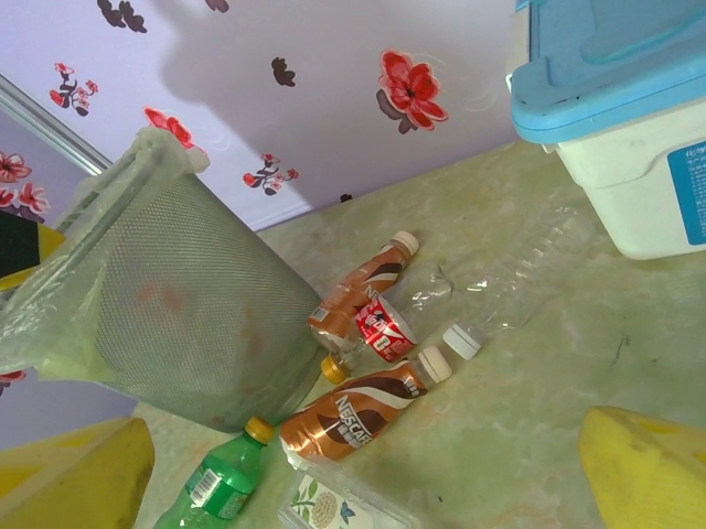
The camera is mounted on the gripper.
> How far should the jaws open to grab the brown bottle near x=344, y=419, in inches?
Around 2.0 inches across.
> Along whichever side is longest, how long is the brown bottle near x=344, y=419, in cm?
I'd put the brown bottle near x=344, y=419 at 16.2 centimeters.
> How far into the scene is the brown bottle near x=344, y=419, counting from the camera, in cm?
Its depth is about 37.3 centimeters.
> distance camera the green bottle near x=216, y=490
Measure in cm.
41.9 centimeters.
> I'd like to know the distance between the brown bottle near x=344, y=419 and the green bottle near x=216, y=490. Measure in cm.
Looks like 16.1 centimeters.
